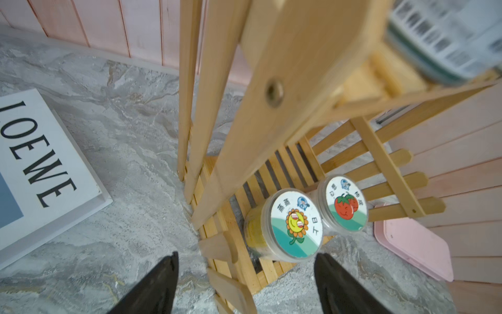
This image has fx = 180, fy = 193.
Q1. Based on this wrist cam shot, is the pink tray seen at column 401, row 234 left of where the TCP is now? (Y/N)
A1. N.

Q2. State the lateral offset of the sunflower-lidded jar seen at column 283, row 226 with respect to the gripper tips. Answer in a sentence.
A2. The sideways correction needed to align the end effector with the sunflower-lidded jar seen at column 283, row 226 is 1.7in to the right.

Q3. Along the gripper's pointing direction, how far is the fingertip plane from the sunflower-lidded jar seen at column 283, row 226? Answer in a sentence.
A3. Looking down the gripper's axis, the fingertips are behind the sunflower-lidded jar seen at column 283, row 226 by 3.6in.

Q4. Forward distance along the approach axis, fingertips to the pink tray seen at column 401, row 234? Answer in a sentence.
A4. Moving straight along its axis, the tool tip reaches the level of the pink tray seen at column 401, row 234 after 8.1in.

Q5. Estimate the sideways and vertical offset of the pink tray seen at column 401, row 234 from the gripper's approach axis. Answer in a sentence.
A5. The sideways and vertical offset from the gripper's axis to the pink tray seen at column 401, row 234 is 13.1in to the right and 8.5in down.

